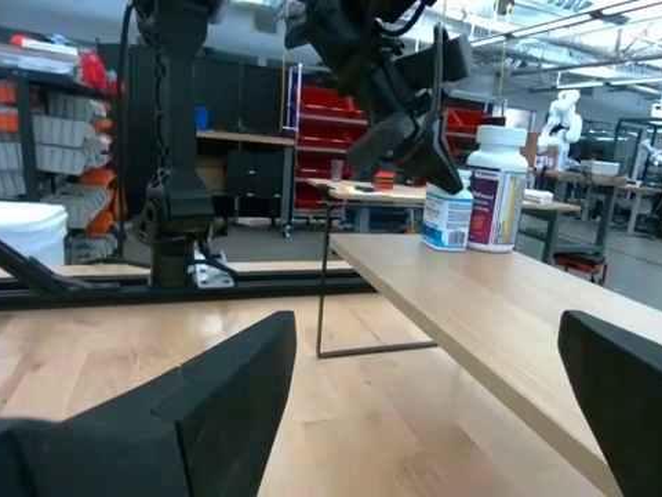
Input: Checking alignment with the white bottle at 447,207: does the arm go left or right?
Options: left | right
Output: right
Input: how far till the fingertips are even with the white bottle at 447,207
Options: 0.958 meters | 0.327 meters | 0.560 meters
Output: 0.327 meters
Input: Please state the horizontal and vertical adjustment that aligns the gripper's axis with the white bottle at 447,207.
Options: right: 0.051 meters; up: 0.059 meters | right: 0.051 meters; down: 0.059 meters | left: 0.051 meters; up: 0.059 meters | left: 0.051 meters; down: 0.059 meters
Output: right: 0.051 meters; down: 0.059 meters
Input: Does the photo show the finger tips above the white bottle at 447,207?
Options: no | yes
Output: no
